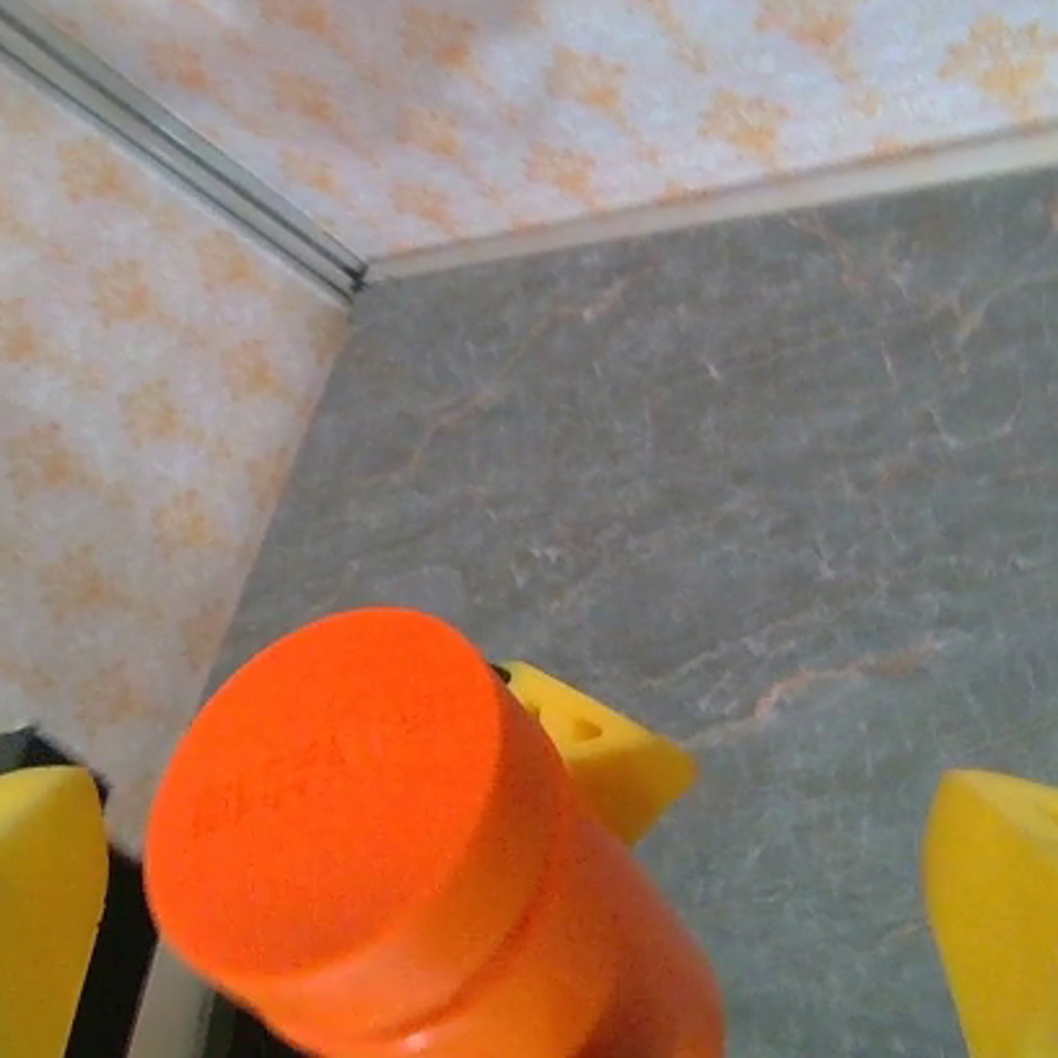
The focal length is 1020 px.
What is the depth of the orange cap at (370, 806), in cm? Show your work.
Actual size ≈ 4.5 cm
Edge pixels: (210, 975), (494, 676)
Size in pixels = √((494 - 210)² + (975 - 676)²) = 412 px
Depth = focal length · actual size / size in pixels = 1020 · 4.5 / 412 = 11.1 cm
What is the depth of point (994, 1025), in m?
0.082
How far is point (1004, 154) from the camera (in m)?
0.516
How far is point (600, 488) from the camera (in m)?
0.583
